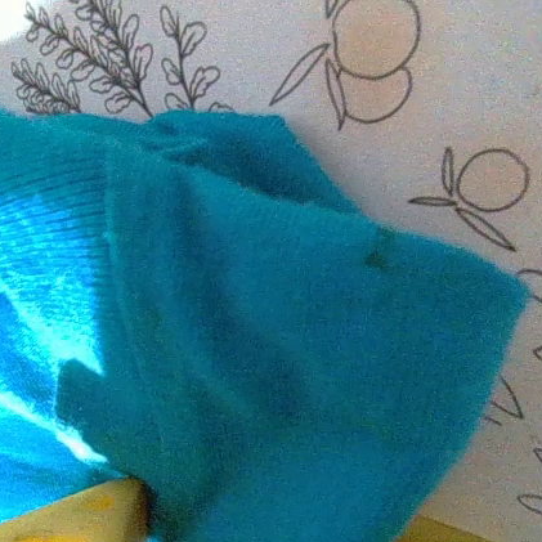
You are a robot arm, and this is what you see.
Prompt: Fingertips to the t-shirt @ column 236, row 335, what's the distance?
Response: about 4.0 centimetres

